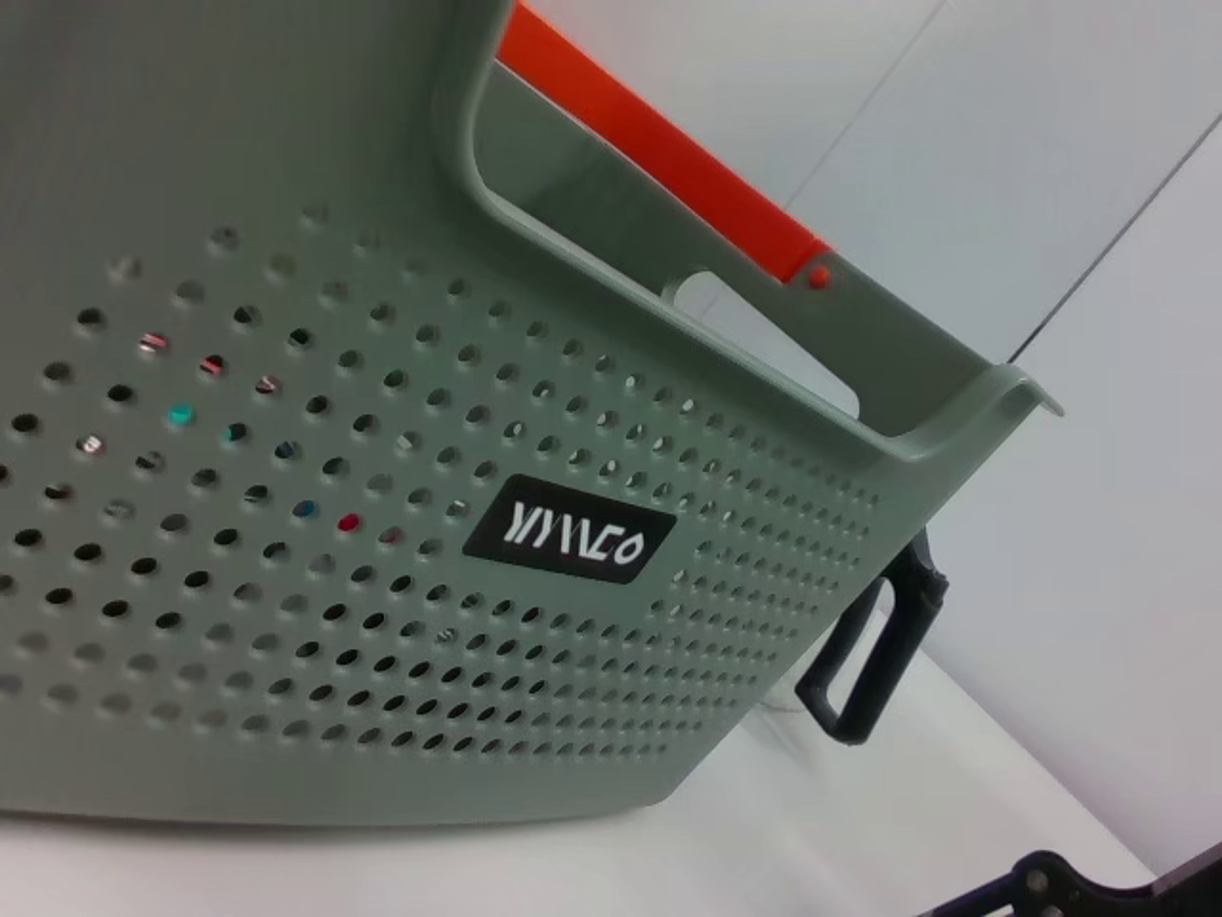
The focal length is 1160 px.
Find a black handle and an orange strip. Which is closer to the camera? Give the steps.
Black handle: at (913, 577), depth ≈ 52.8 cm
Orange strip: at (537, 52), depth ≈ 46.8 cm
Depths: 46.8 < 52.8
Answer: orange strip
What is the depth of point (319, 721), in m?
0.252
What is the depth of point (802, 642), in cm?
37.2
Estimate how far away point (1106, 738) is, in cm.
87.0
